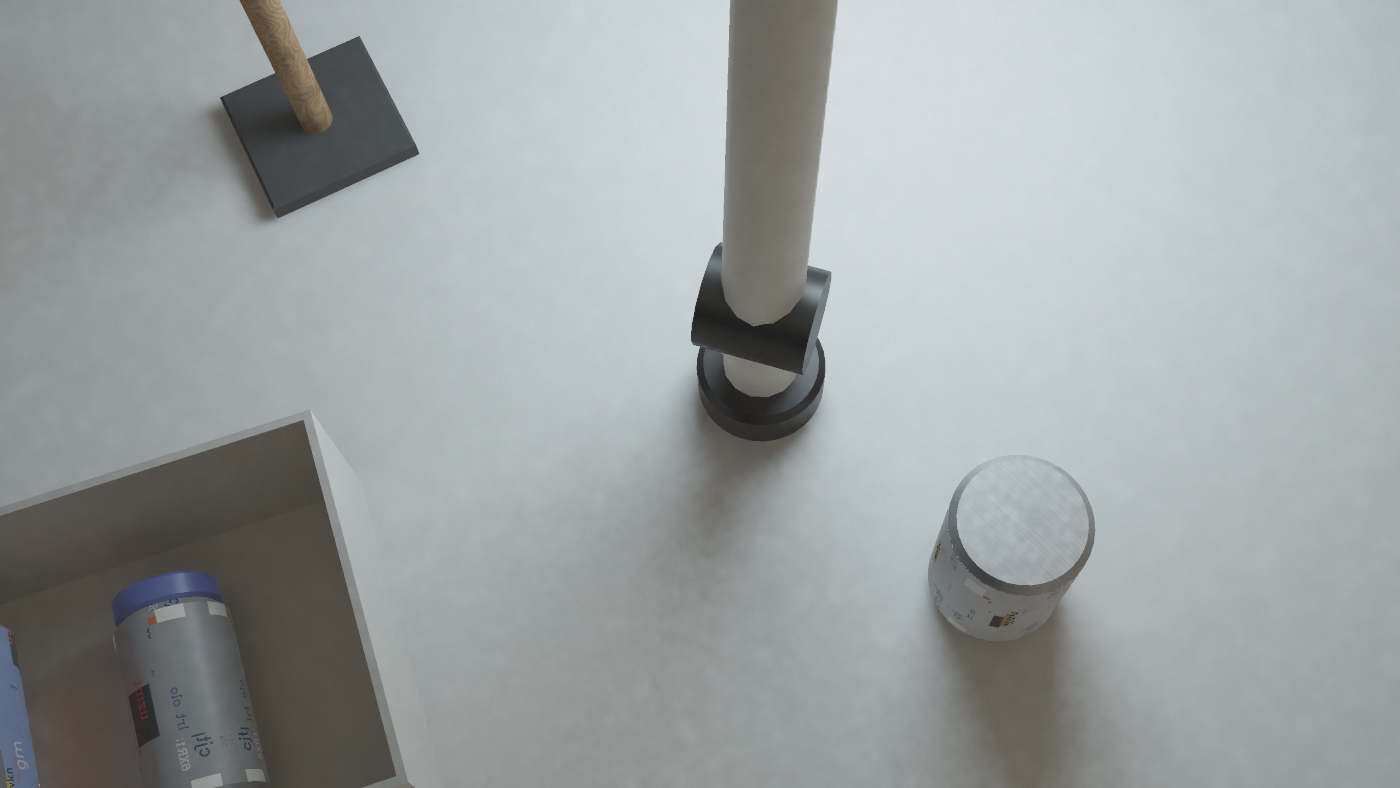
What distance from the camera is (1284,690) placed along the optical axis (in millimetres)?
901

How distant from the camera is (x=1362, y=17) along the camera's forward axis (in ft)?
3.468

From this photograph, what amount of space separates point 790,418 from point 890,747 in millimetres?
190

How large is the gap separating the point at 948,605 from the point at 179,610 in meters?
0.412

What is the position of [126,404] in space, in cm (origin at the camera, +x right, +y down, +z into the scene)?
(-34.3, 0.6, 98.5)

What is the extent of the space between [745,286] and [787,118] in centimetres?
14.0

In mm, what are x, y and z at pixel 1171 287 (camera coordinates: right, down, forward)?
(284, -64, 992)

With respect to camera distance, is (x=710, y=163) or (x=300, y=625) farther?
(x=710, y=163)

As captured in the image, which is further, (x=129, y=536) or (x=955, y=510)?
(x=129, y=536)

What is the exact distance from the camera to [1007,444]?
3.144 feet

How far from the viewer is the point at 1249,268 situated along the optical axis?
3.264 ft

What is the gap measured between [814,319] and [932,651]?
206mm

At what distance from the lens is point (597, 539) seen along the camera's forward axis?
0.945 meters

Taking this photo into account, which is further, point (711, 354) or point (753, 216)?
point (711, 354)

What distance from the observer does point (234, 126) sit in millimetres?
1037

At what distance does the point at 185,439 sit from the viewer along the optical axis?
3.200 feet

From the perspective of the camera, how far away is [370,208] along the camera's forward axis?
3.374 feet

